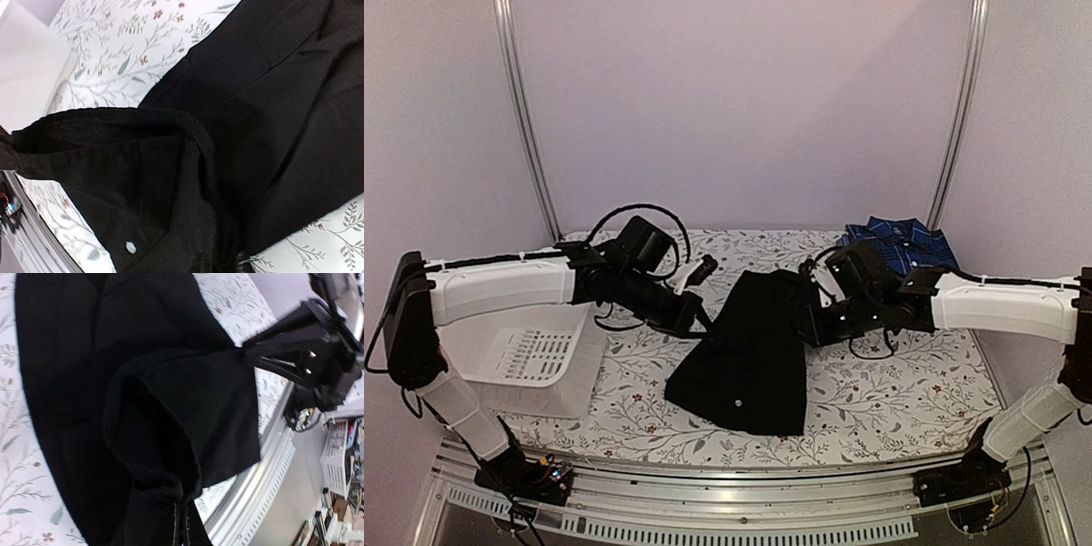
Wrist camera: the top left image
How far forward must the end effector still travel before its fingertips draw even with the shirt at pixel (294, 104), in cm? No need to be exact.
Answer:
It's 14 cm.
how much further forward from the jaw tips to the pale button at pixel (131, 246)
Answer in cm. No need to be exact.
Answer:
Roughly 10 cm ahead of the tips.
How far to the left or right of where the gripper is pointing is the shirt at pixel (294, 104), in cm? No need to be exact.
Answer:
That's 7 cm right.
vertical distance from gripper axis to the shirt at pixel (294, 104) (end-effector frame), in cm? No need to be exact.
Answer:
3 cm up in the wrist view.
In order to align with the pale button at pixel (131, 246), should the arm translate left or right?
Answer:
I'm going with left.
